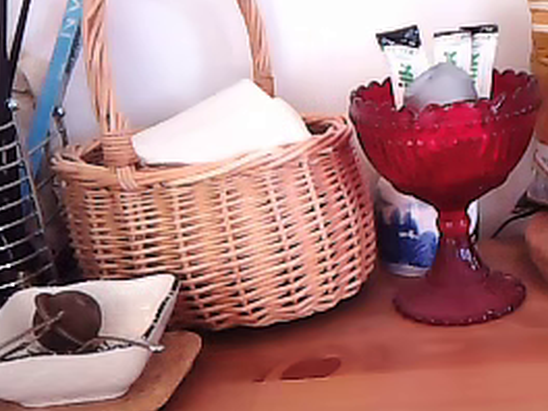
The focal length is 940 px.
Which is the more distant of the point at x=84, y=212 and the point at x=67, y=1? The point at x=67, y=1
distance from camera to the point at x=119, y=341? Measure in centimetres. 50.6cm
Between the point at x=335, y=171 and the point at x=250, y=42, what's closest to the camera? The point at x=335, y=171
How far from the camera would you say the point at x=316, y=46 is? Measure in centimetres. 74.7cm
